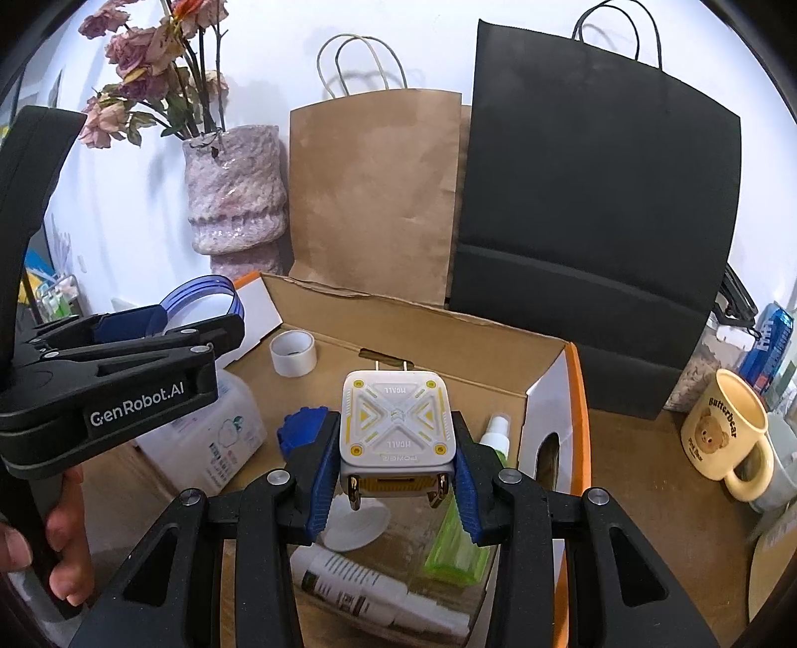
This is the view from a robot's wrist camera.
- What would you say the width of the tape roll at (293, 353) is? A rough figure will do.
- It's about 4 centimetres across.
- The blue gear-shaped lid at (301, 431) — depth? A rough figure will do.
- I'd say 20 centimetres.
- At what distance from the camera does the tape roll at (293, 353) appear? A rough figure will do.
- Roughly 29 centimetres.
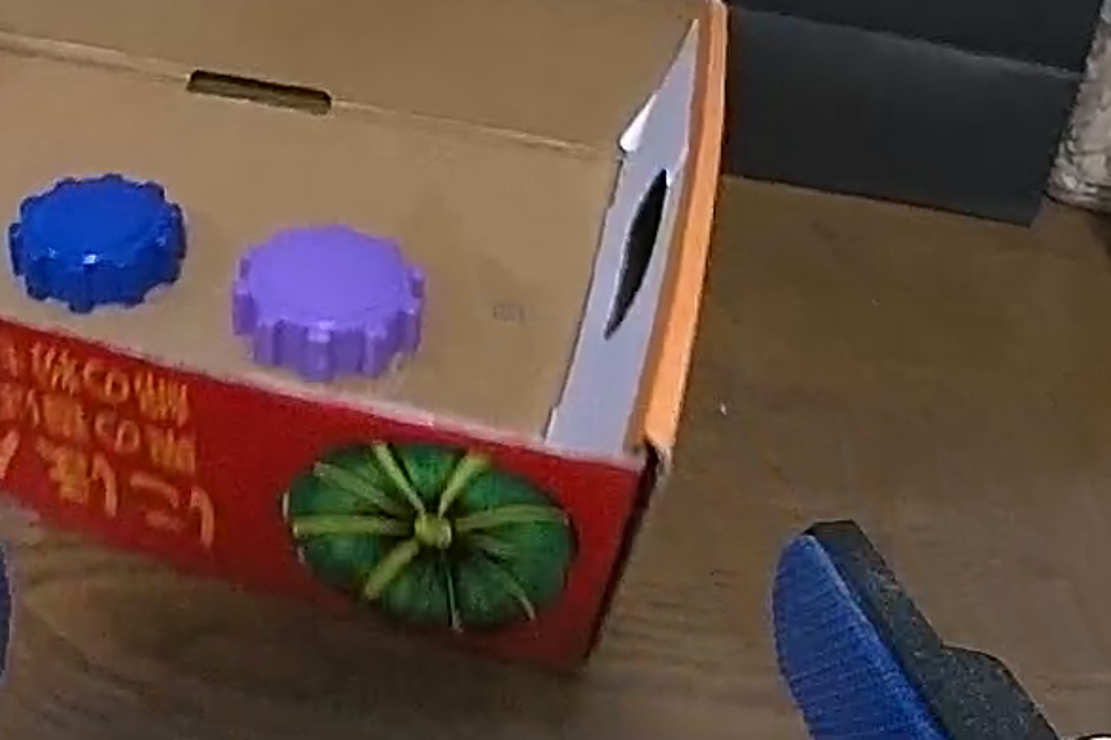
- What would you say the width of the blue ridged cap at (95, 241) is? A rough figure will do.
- It's about 5 centimetres across.
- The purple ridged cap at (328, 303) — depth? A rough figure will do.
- I'd say 31 centimetres.
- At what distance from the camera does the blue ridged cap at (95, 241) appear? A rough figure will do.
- Roughly 33 centimetres.
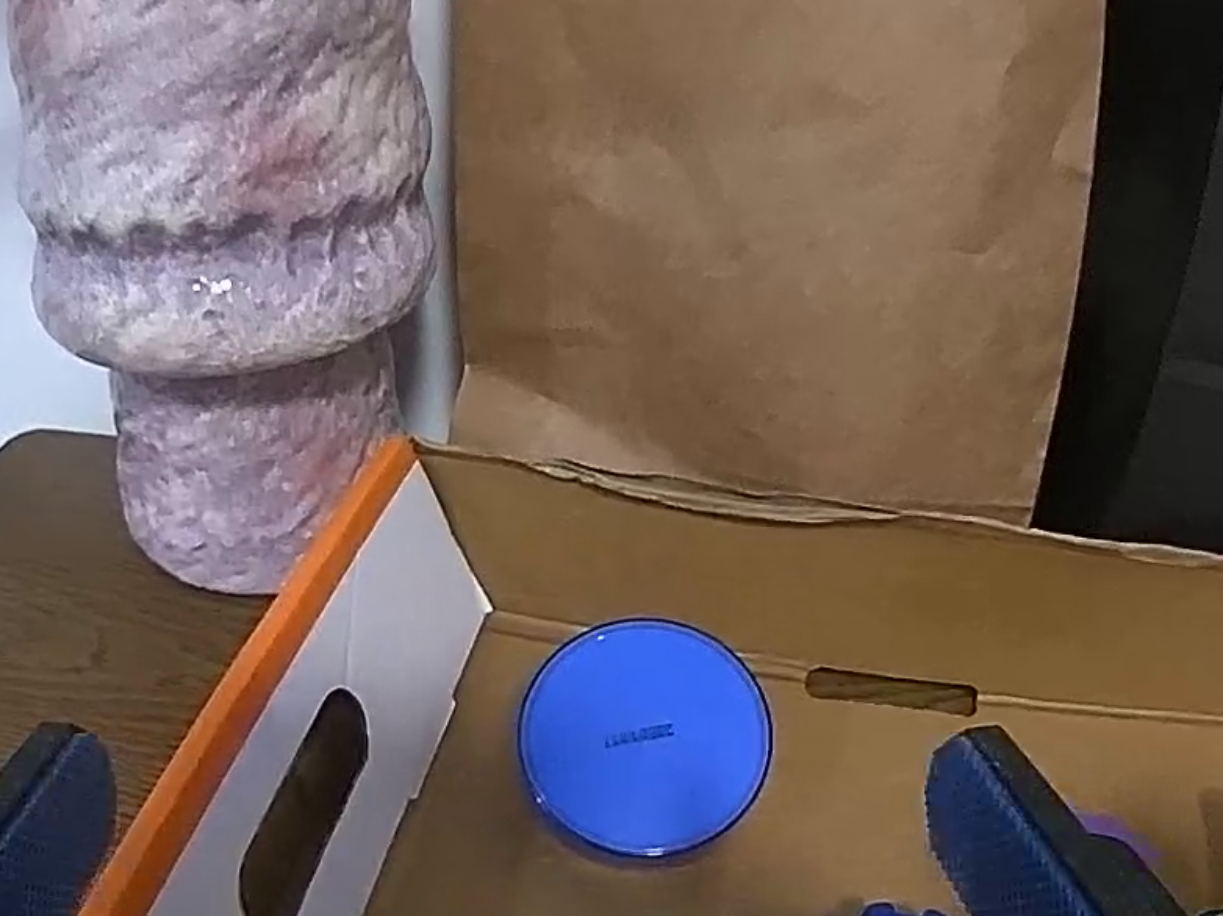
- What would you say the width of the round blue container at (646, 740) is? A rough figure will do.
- It's about 6 centimetres across.
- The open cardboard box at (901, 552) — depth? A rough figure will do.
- I'd say 26 centimetres.
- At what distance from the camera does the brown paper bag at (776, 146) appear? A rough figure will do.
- Roughly 26 centimetres.
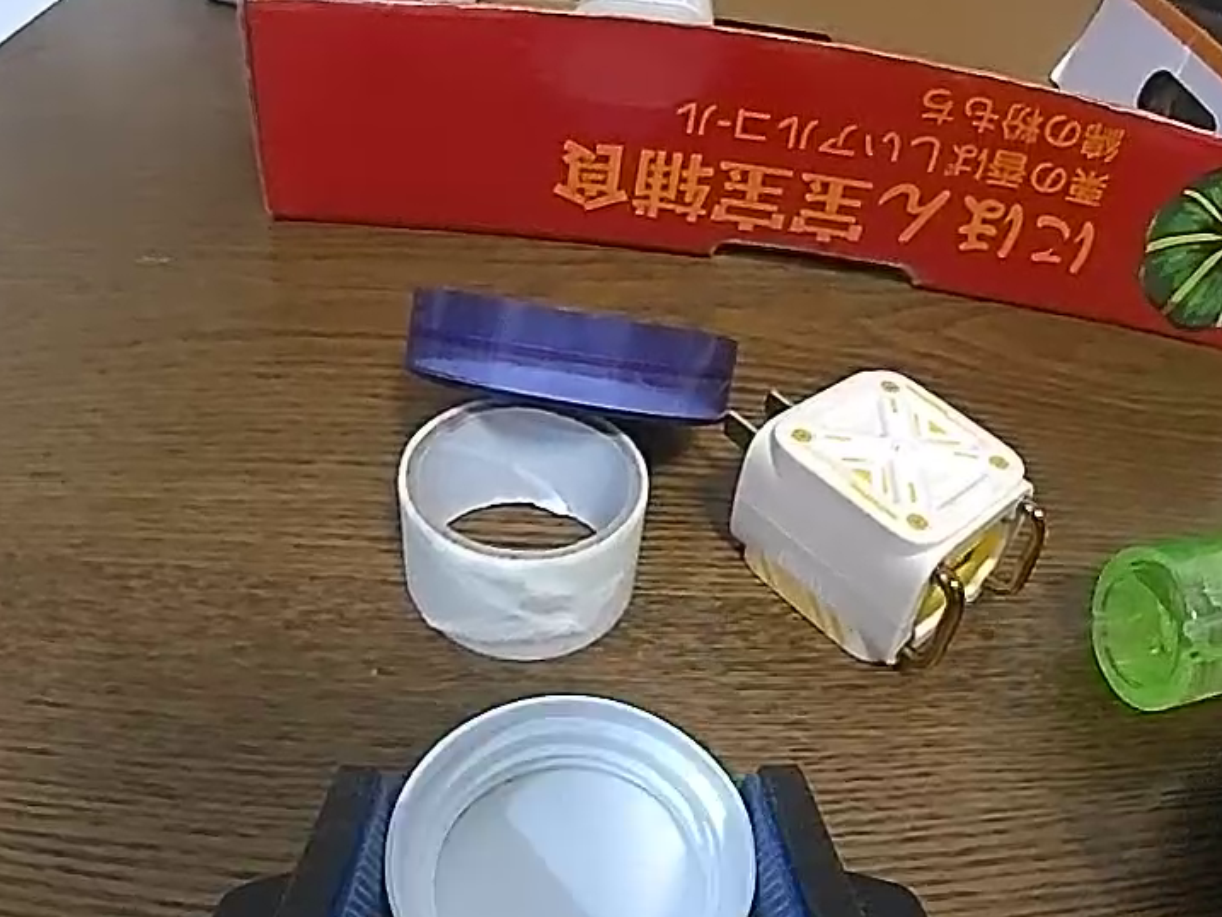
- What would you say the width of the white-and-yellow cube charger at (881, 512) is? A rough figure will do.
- It's about 5 centimetres across.
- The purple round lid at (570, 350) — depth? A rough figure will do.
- I'd say 19 centimetres.
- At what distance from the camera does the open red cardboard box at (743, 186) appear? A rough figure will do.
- Roughly 27 centimetres.
